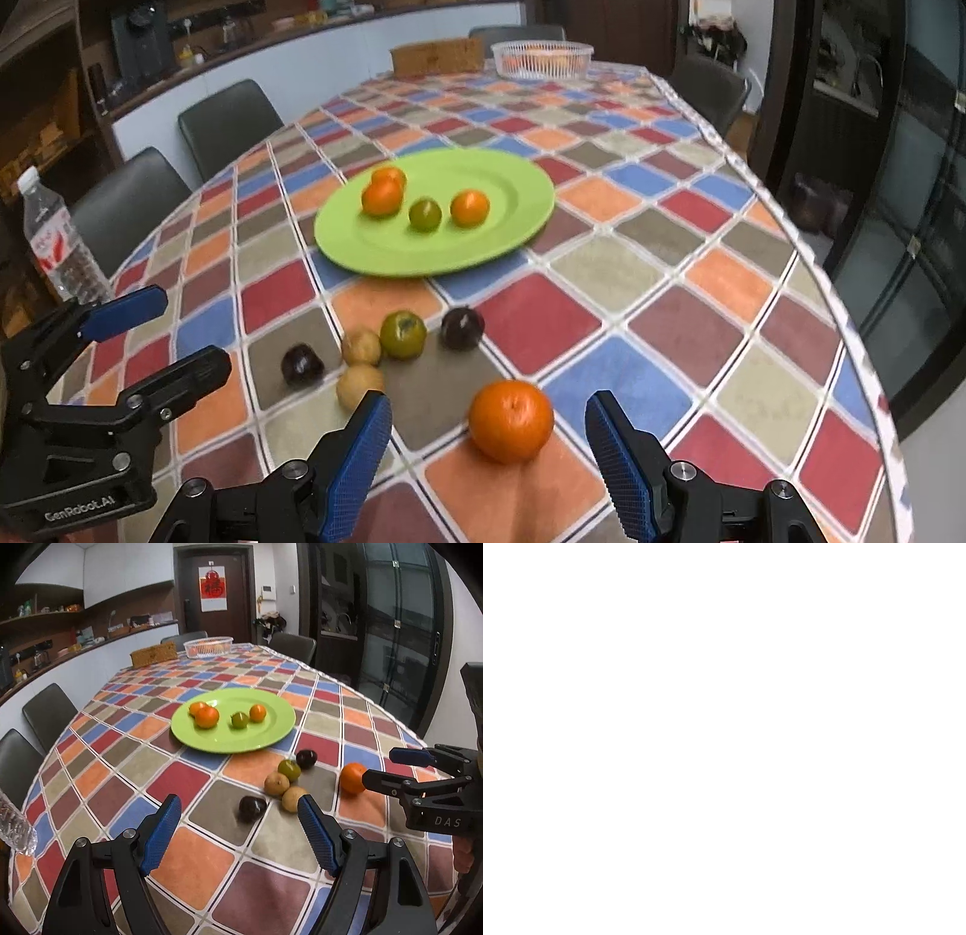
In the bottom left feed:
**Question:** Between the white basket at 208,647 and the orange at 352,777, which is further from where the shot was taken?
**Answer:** The white basket.

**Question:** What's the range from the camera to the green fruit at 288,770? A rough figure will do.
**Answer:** Approx. 8 inches.

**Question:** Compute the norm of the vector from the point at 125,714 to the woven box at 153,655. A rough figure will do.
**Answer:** Approx. 24 inches.

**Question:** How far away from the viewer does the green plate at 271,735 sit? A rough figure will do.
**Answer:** Approx. 11 inches.

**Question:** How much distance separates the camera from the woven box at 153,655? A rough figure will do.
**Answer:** Approx. 32 inches.

